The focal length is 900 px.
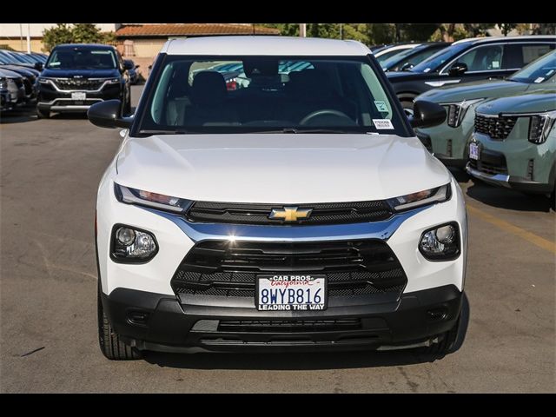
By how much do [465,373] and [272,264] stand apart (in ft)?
4.22

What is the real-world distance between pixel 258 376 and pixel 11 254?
3.47 metres

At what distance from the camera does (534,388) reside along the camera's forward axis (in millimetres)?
4496

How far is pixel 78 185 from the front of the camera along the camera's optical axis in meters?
10.9

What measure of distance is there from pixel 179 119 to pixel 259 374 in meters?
1.75

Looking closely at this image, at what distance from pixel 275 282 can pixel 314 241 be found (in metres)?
0.26

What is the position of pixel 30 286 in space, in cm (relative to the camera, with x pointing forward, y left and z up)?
(638, 175, -55)

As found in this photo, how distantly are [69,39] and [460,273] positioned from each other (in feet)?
202

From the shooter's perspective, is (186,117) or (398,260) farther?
(186,117)

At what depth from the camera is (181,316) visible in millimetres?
4180

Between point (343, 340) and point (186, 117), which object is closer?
point (343, 340)

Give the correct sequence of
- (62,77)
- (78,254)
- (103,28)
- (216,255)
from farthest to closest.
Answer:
(103,28)
(62,77)
(78,254)
(216,255)

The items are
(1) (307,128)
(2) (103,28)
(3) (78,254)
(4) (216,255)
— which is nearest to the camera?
(4) (216,255)

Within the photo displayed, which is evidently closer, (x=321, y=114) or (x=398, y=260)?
(x=398, y=260)

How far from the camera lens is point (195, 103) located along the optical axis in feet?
18.6

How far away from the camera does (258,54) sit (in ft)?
19.7

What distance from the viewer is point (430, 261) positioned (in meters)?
4.34

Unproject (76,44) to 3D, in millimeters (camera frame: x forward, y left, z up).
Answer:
(22328, 5001, 4054)

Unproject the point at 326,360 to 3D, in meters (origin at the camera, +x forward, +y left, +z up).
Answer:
(4.85, -0.26, -0.82)

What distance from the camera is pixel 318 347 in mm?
4273

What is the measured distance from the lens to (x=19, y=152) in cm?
1417

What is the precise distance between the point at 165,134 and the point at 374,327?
1.88 m

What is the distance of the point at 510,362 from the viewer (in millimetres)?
4871
